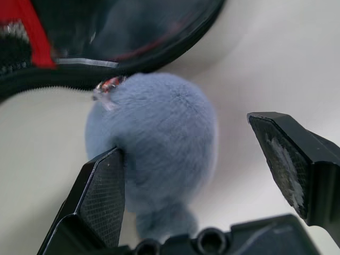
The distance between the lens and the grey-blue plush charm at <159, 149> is 3.7 inches.
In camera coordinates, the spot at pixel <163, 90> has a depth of 3.8 inches.
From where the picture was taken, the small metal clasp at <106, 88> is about 4.4 inches away.
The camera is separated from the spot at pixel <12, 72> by 5.2 inches.
